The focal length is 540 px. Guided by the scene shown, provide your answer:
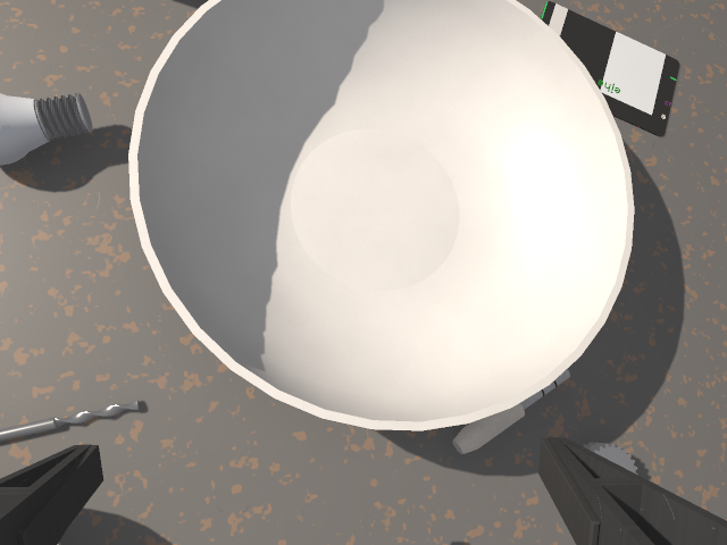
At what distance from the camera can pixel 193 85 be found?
0.713ft

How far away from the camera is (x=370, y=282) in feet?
0.793

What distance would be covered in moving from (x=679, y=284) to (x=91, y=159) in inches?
11.39

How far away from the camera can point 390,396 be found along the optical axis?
0.204 meters

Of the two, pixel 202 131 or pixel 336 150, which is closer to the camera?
pixel 202 131

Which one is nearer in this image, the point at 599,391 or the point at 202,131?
the point at 202,131

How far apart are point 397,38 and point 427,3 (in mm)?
20

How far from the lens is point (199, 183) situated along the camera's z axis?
0.726 feet

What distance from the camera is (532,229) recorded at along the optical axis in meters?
0.250

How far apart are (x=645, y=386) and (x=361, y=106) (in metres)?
0.192

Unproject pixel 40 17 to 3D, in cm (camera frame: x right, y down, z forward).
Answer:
(-14.9, -11.8, 24.8)

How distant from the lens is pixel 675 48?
1.030 ft

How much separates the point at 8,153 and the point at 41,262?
0.045 meters

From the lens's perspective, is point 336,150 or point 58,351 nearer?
point 58,351

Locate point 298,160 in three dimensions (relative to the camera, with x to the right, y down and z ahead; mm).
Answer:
(-30, -52, 249)

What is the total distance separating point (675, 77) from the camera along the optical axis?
307 millimetres

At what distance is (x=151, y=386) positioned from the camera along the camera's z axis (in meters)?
0.218
